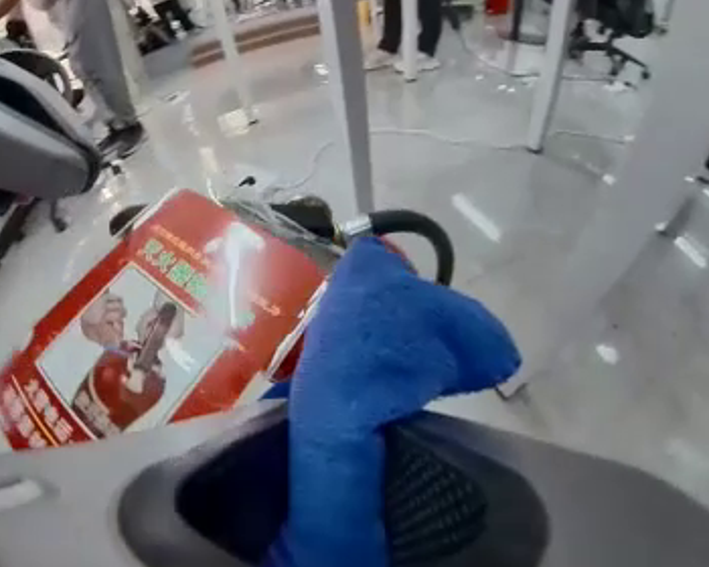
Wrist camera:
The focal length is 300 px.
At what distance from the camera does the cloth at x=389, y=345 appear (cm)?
~8.8 centimeters

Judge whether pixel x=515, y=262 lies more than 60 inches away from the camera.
Nope

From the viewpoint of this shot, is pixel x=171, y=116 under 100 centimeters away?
Nope

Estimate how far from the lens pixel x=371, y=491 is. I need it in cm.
~8.4 centimeters

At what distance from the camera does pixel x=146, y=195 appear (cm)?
~106.2 centimeters

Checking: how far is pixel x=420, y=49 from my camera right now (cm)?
~144.5 centimeters

